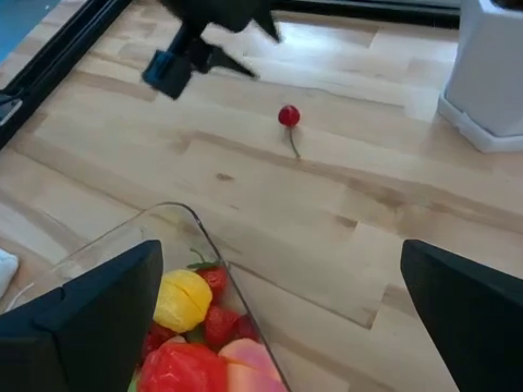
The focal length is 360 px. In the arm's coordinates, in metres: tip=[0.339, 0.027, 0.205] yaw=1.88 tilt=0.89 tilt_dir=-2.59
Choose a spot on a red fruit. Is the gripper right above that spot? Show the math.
Red fruit: pixel (220, 320)
Going straight down, the gripper lands at: (348, 336)
Offset right in the image ≈ -0.102 m
Offset up in the image ≈ 0.014 m
Image right, in the arm's axes = (cos(yaw), sin(yaw)) = (cos(1.88), sin(1.88)) = (-0.304, 0.953)
Image up, in the arm's axes = (-sin(yaw), cos(yaw)) = (-0.953, -0.304)
Move = offset right × image right + offset up × image up = -0.102 × (-0.304, 0.953) + 0.014 × (-0.953, -0.304) = (0.018, -0.101) m
Target = tip + move = (0.339, 0.027) + (0.018, -0.101) = (0.357, -0.074) m
Distance to move = √(0.018² + (-0.101)²) = 0.103 m
Lined up (within 0.02 m)? 0.103 ≥ 0.02, so no
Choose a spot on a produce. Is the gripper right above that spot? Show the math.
Produce: pixel (184, 299)
Going straight down, the gripper lands at: (348, 336)
Offset right in the image ≈ -0.118 m
Offset up in the image ≈ 0.024 m
Image right, in the arm's axes = (cos(yaw), sin(yaw)) = (cos(1.88), sin(1.88)) = (-0.304, 0.953)
Image up, in the arm's axes = (-sin(yaw), cos(yaw)) = (-0.953, -0.304)
Move = offset right × image right + offset up × image up = -0.118 × (-0.304, 0.953) + 0.024 × (-0.953, -0.304) = (0.013, -0.120) m
Target = tip + move = (0.339, 0.027) + (0.013, -0.120) = (0.352, -0.093) m
Distance to move = √(0.013² + (-0.120)²) = 0.121 m
Lined up (within 0.02 m)? 0.121 ≥ 0.02, so no
